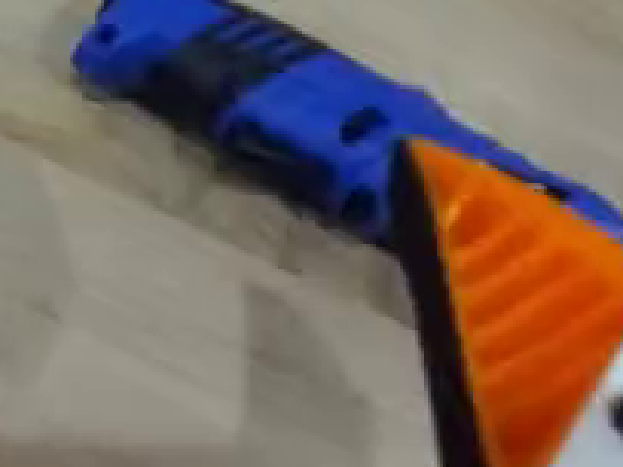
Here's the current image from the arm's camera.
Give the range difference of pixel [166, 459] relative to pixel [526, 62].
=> Roughly -8.3cm.
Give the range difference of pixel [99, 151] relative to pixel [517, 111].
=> Roughly -6.3cm.
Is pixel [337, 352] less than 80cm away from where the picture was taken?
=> Yes.
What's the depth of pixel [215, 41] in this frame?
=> Roughly 33.1cm.
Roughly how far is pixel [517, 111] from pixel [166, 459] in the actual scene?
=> Roughly 17.9cm.
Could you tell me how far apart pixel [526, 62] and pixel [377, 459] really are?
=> Roughly 15.7cm.
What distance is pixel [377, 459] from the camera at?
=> Roughly 37.0cm.
